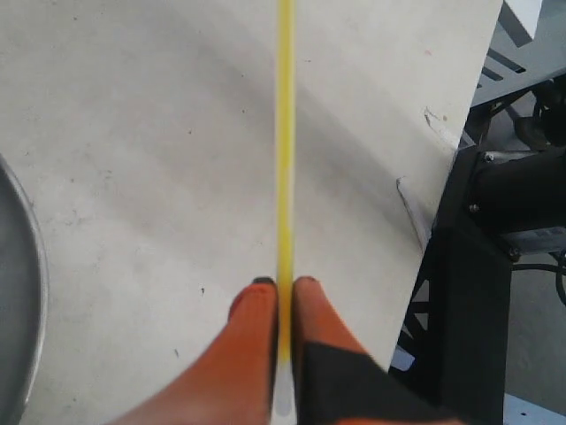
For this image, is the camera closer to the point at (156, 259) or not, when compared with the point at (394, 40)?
yep
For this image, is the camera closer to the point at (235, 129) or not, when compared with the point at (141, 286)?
nope
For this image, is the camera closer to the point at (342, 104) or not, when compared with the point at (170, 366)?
nope
